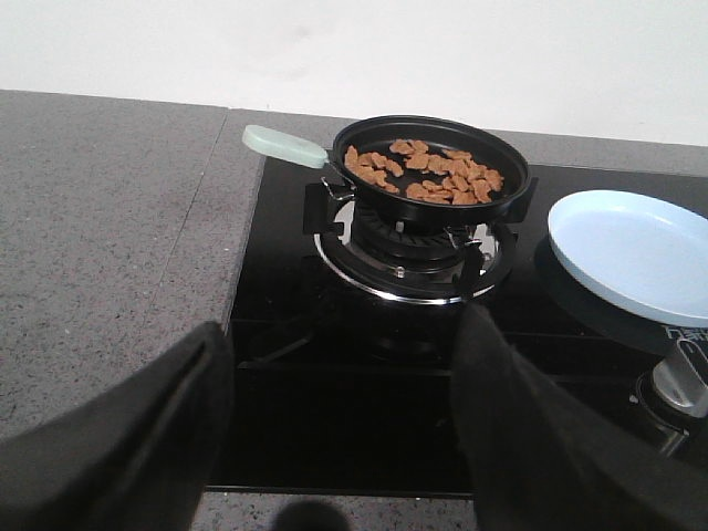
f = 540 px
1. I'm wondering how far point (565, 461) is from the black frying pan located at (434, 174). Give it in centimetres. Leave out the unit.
40.6
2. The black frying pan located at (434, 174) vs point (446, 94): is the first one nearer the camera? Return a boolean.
true
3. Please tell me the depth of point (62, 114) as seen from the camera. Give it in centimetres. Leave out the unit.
64.0
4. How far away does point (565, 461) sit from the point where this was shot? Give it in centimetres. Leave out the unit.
7.7
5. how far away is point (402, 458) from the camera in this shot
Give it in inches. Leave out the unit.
12.7
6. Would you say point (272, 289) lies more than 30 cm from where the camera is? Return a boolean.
true
